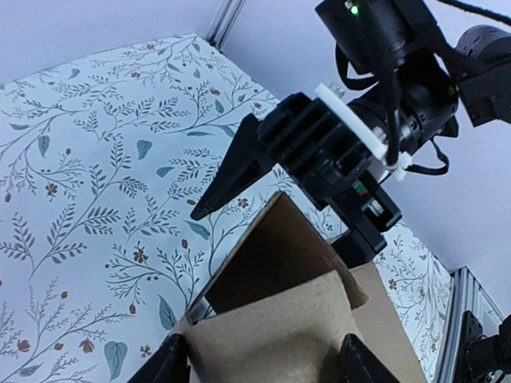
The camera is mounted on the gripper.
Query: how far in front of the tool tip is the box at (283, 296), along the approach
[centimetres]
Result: 1.4 cm.
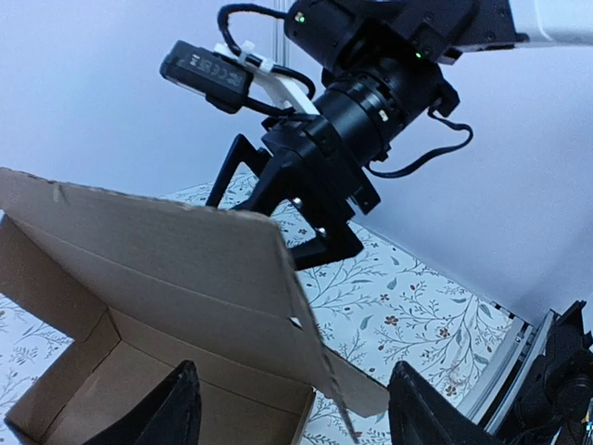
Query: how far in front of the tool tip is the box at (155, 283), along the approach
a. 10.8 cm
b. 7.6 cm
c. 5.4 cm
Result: c
